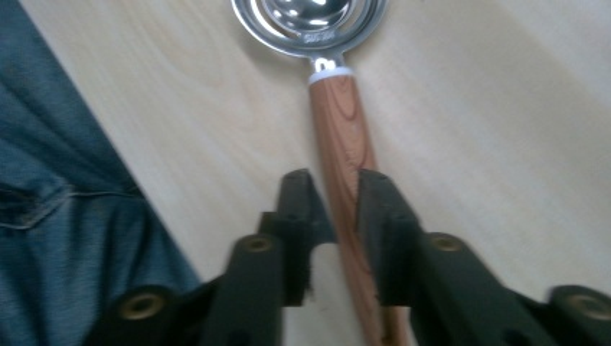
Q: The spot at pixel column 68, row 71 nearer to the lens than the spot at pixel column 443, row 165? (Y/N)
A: N
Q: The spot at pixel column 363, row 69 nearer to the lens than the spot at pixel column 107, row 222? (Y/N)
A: Y
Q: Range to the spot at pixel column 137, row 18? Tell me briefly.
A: Depth: 17.0 centimeters.
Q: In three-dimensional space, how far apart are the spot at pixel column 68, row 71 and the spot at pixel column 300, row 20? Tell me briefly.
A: Around 13.2 centimeters, point to point.
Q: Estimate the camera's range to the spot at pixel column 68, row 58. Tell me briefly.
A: 17.3 centimeters.
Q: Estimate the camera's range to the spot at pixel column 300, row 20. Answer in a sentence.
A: The depth is 15.1 centimeters.
